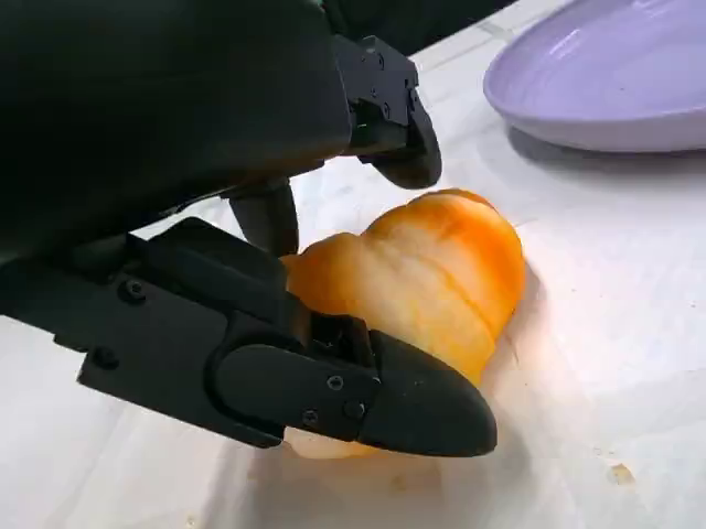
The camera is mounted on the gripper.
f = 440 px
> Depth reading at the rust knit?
I can't find the rust knit in this picture.
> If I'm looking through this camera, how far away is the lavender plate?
Measured from the camera, the lavender plate is 0.227 metres away.
